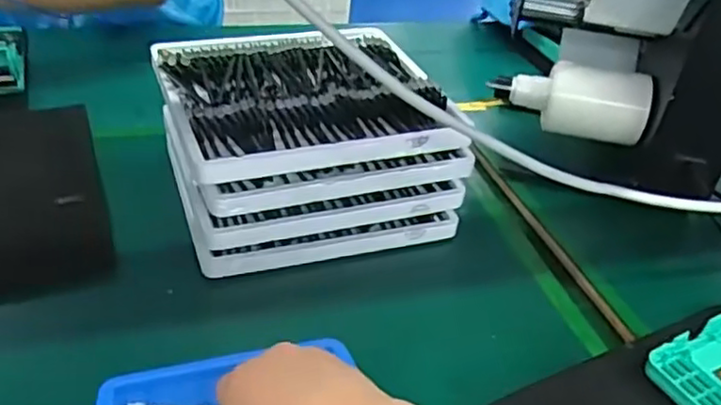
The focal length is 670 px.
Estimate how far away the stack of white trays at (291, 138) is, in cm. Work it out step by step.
Opposite edges: (167, 152), (472, 152)
True span ≈ 26.9 cm
Span in pixels = 472 - 167 = 305 px
Depth = focal length × true span / span in pixels = 670 × 26.9 / 305 = 59.1 cm
